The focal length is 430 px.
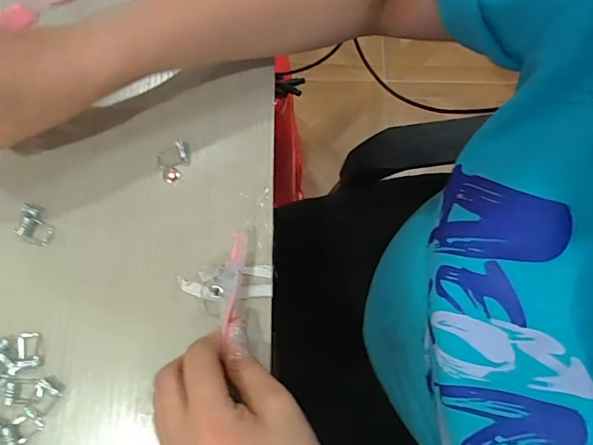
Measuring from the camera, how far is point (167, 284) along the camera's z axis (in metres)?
0.294

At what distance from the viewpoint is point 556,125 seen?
22.4cm

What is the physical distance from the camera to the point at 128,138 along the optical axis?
30.9cm

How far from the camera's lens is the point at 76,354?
27.7cm

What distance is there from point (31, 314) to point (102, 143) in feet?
0.426

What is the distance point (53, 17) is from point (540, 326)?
0.405 m

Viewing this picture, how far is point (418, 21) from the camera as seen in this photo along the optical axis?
29.4 centimetres

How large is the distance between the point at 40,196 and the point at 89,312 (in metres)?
0.093

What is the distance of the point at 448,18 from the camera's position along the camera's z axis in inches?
10.48

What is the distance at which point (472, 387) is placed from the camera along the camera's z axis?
23.8 cm

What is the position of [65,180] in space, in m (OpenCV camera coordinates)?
(-0.172, -0.031, 0.301)

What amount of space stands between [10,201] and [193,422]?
210 mm

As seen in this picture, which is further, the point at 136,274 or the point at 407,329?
the point at 407,329

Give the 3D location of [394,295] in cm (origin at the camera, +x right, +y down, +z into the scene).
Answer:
(8.5, 6.5, 41.4)

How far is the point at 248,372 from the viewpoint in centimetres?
24.6

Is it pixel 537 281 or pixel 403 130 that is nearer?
pixel 537 281

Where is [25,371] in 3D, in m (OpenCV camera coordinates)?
(-0.176, 0.097, 0.266)

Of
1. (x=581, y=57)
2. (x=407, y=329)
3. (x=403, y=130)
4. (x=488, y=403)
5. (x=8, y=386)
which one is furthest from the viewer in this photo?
(x=403, y=130)

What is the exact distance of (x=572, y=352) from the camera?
0.223m

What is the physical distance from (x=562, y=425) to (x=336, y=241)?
0.306 meters

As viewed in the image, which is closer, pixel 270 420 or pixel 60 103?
pixel 270 420

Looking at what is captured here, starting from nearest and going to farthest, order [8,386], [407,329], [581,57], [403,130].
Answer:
[581,57] → [8,386] → [407,329] → [403,130]

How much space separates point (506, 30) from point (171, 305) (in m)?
0.260
